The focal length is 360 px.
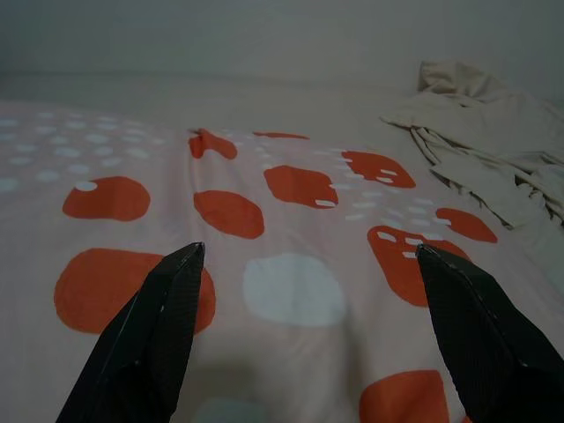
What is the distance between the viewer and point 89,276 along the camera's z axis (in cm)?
18.1

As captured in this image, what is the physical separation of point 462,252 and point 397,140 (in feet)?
1.867

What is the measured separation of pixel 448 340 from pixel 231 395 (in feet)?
0.380

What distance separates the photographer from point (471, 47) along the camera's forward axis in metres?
0.873

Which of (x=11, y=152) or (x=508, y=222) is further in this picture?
(x=508, y=222)

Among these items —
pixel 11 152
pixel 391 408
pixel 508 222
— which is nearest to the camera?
pixel 391 408

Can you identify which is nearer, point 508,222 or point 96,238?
point 96,238

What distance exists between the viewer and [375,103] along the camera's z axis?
2.878 feet

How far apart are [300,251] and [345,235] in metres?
0.037

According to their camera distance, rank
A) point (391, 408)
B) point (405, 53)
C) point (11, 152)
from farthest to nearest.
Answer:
1. point (405, 53)
2. point (11, 152)
3. point (391, 408)

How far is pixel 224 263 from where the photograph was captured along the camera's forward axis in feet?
0.678

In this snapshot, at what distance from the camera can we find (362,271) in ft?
0.753

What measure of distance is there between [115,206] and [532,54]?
3.442ft

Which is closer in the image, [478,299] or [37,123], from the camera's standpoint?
[478,299]

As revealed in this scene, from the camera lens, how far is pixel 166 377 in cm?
7.6

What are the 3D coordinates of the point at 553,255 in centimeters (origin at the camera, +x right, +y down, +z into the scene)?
(44.6, 8.0, 58.2)

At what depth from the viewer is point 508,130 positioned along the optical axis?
0.813 metres

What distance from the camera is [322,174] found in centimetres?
28.8

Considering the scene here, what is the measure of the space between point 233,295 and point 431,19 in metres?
0.905

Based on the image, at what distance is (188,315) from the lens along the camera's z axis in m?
0.094

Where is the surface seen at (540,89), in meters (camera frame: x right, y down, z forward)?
(0.672, -0.305, 0.923)

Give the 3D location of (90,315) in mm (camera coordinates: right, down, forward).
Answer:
(-90, 51, 165)

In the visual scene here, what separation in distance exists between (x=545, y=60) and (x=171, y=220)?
1.054 m
